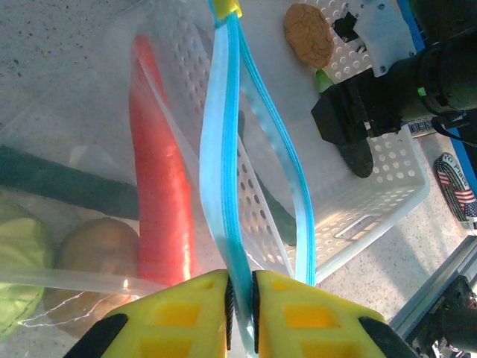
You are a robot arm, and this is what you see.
Q: In a mirrored copy of this image, which would be further left, the dark cucumber at (59, 183) or the light-blue zipper at (223, 149)?
A: the light-blue zipper
Q: If a crop box centered on the light-blue zipper at (223, 149) were slid until it was centered on the dark cucumber at (59, 183), would it slide left or right?
A: left
Q: Using a depth slice that isolates whichever of the light-blue zipper at (223, 149) and the dark cucumber at (59, 183) is nearer, would the slice contain the dark cucumber at (59, 183)?
A: no
